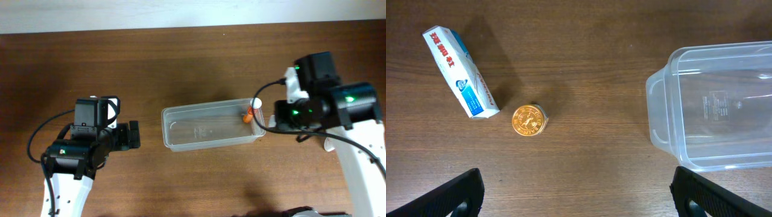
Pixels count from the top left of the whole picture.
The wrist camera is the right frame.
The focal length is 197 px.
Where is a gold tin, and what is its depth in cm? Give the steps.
Pixel: (529, 119)
Opposite edges: (530, 104), (530, 135)
Size in the image = 135 − 104 = 31 px
Actual size ≈ 3.8 cm
Distance = focal length × actual size / size in the image = 197 × 3.8 / 31 = 24.1 cm
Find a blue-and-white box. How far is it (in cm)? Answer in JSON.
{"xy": [461, 72], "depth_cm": 24.1}
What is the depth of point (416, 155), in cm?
27.9
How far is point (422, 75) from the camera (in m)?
0.28
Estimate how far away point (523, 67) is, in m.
0.29
